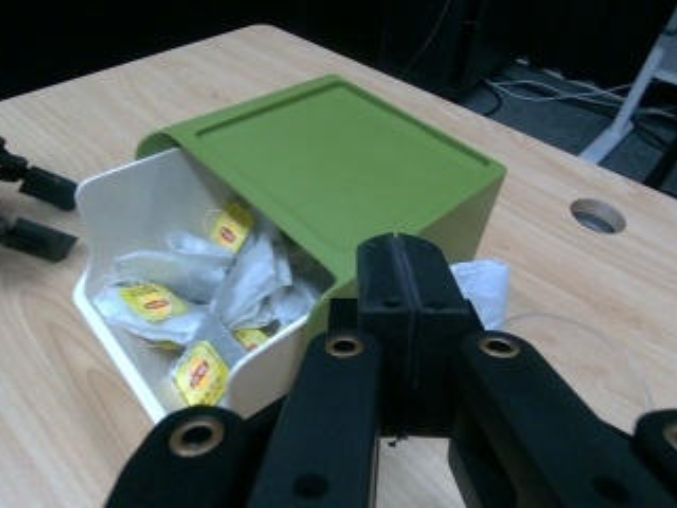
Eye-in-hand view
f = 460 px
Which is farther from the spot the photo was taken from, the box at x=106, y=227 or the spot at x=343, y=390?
box at x=106, y=227
